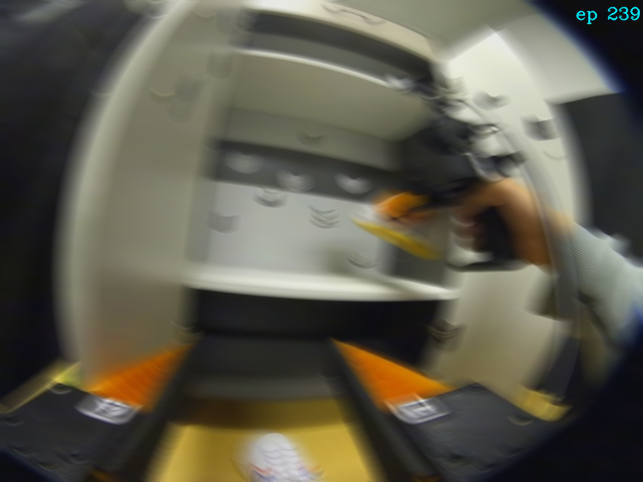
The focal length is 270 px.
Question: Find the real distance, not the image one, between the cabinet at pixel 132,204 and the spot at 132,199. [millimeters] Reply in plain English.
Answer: ~3 millimeters

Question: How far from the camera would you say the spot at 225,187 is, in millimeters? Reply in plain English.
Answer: Somewhere near 557 millimeters.

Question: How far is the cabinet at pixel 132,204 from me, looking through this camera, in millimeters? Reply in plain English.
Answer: I'd estimate 95 millimeters.

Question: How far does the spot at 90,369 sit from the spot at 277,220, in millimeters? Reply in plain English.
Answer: Best guess: 553 millimeters.

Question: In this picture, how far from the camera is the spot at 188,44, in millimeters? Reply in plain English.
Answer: Depth: 102 millimeters.

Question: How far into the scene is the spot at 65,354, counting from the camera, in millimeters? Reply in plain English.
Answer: Roughly 438 millimeters.

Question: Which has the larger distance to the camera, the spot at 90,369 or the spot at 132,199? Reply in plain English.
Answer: The spot at 132,199 is the more distant one.

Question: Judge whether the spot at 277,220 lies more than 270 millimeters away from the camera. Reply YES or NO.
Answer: YES

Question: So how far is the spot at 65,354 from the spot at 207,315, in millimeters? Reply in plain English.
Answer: Somewhere around 559 millimeters.

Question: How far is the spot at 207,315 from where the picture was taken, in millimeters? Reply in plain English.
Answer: Maybe 513 millimeters.

